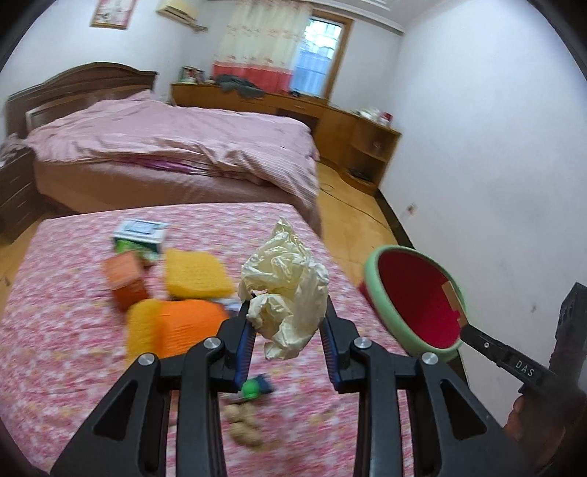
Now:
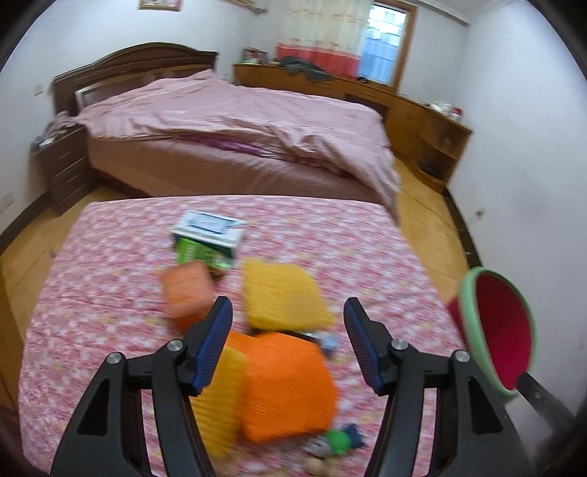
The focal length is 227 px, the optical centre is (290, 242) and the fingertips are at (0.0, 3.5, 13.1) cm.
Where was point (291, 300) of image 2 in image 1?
[201, 277]
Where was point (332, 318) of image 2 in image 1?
[234, 290]
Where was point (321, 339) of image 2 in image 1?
[225, 303]
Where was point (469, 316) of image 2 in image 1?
[373, 284]
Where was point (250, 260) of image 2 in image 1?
[171, 251]
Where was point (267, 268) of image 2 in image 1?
[183, 255]
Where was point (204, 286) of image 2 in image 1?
[135, 266]
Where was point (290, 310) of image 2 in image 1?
[199, 283]
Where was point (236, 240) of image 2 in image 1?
[160, 238]
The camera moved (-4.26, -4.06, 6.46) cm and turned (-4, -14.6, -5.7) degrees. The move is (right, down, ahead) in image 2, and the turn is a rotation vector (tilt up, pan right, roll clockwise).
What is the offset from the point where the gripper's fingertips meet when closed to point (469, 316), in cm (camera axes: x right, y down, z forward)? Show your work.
In image 1: (373, 284)
Lens distortion: too large to triangulate
Estimated depth ≈ 21.6 cm
Right of the camera ≈ 23.4 cm
Down from the camera ≈ 9.7 cm
Offset = (right, down, depth) − fingertips = (23.4, 9.7, 21.6) − (0.0, 3.5, 13.1) = (23.4, 6.2, 8.5) cm
Between the fingers? no
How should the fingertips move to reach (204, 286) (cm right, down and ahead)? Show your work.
In image 1: (135, 266)
Lens distortion: significant, but it mostly cancels in the depth
Corrected for the turn = (135, 266) rotated by (4, 14.6, 5.7) degrees = (208, 237)
Parallax in y = 237 − 286 = -49 px
Pixels from centre = 237 − 242 = -5 px
Depth = (focal length × move down − pixels from centre × move ahead) ÷ parallax = (227 × (-4.06) − (-5) × 6.46) ÷ (-49) = (-921.62 − (-32.3)) ÷ (-49) = -889.32 ÷ (-49) = 18.1 cm
Right of the camera ≈ -7.4 cm
Down from the camera ≈ 3.7 cm
Offset = (right, down, depth) − fingertips = (-7.4, 3.7, 18.1) − (0.0, 3.5, 13.1) = (-7.4, 0.2, 5.0) cm
Between the fingers? no
